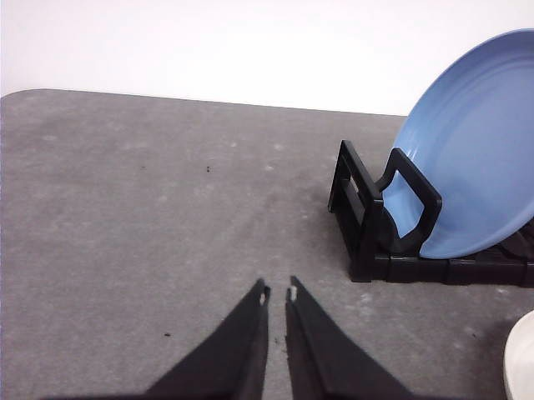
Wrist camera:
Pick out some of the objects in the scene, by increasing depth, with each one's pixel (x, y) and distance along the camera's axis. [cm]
black dish rack: [374, 246], 30.4 cm
blue plate: [471, 133], 35.2 cm

